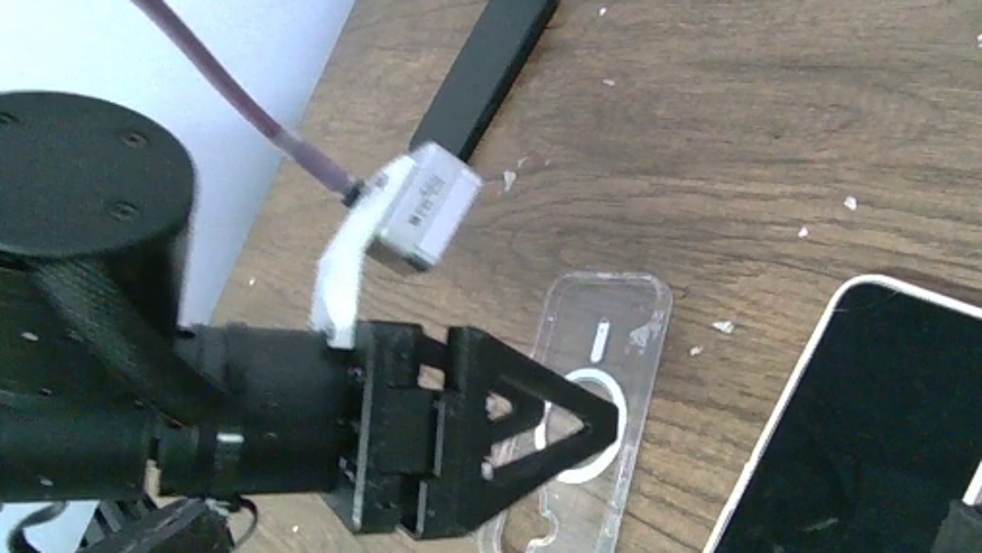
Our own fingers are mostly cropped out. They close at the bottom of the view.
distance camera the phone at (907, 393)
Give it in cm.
26.3
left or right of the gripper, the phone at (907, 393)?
right
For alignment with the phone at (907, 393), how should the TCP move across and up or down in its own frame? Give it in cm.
right: 11.5, down: 7.7
